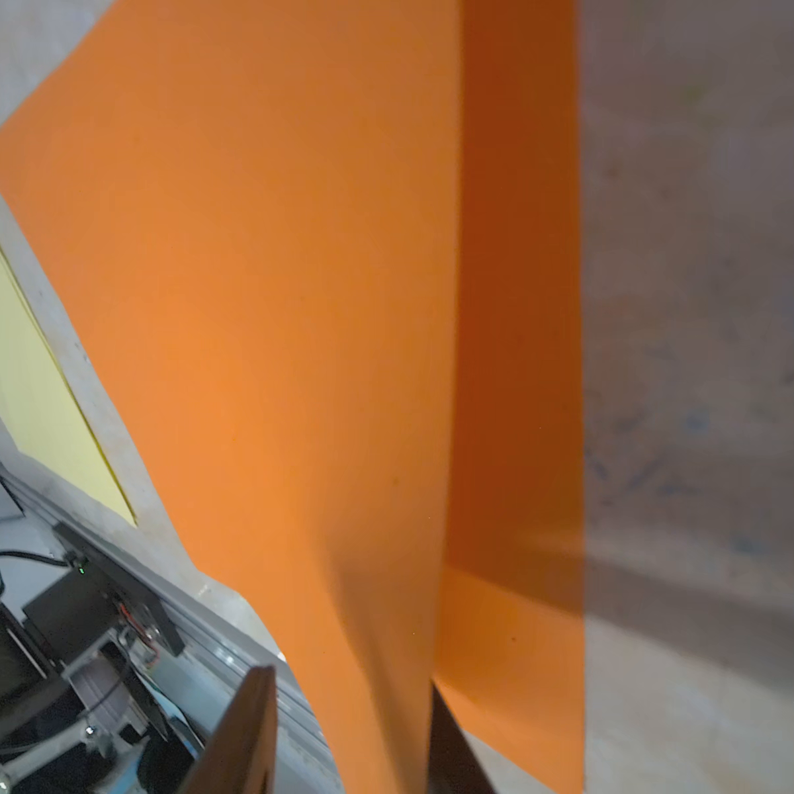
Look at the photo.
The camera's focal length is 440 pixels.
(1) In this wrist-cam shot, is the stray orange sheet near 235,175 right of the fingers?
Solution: no
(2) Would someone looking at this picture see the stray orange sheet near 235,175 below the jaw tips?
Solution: no
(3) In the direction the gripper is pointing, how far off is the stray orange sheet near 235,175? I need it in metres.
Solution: 0.025 metres
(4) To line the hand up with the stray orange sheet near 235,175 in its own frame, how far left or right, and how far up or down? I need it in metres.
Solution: left: 0.019 metres, up: 0.088 metres
